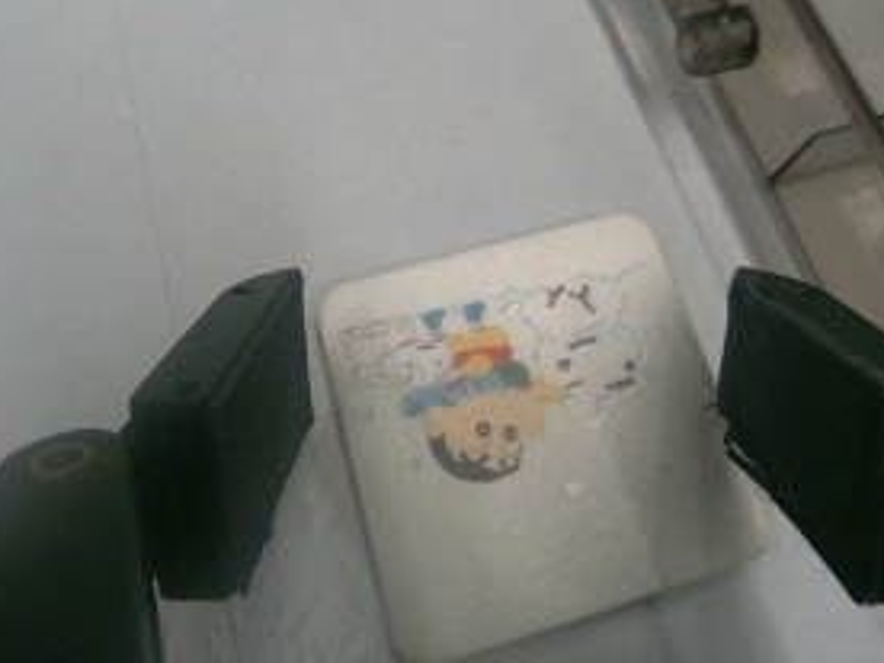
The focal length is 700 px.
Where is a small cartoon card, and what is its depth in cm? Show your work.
Pixel: (555, 494)
Edges: (489, 249), (588, 613)
Apparent size = √((588 − 489)² + (613 − 249)²) = 377 px
Physical size ≈ 5.6 cm
Distance from the camera = focal length × physical size ÷ apparent size = 700 × 5.6 ÷ 377 = 10.4 cm
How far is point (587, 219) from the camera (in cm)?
11.8
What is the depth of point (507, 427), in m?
0.10
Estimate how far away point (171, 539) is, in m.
0.07
